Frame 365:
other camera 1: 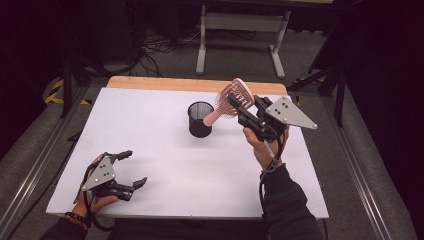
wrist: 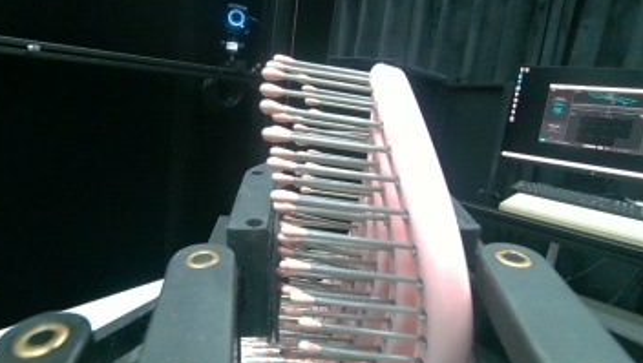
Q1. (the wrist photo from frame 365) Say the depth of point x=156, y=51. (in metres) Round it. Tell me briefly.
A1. Maybe 1.2 m.

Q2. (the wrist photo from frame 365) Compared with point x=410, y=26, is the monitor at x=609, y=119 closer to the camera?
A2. yes

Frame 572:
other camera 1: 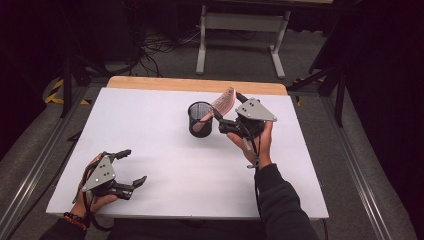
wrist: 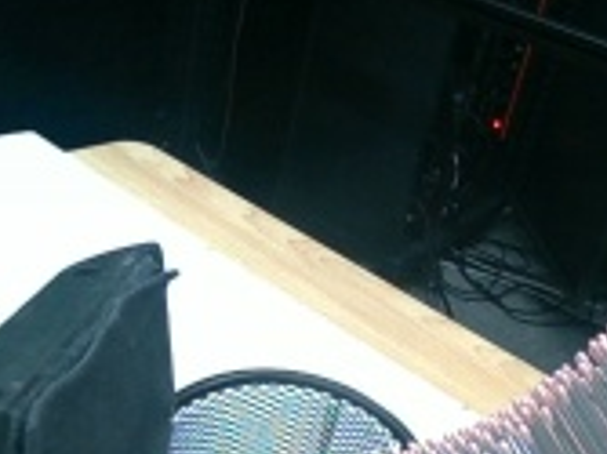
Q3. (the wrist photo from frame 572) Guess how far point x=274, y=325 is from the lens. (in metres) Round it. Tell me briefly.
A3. 0.5 m from the camera.

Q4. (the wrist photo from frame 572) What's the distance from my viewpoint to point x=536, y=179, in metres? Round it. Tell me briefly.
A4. I'd estimate 2.0 m.

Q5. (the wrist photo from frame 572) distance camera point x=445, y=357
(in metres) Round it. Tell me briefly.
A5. 0.5 m, roughly.

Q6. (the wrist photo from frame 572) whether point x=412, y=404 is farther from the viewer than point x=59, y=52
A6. no

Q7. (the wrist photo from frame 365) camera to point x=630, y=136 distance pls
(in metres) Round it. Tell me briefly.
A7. 1.3 m or so.

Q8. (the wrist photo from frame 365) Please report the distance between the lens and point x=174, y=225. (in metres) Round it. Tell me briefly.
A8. Approximately 1.4 m.

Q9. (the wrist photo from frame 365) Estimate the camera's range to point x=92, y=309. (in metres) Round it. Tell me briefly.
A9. 0.5 m.

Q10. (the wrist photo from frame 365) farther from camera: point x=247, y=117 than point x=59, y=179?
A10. yes

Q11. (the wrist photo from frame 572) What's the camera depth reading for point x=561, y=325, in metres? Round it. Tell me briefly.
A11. Maybe 1.7 m.

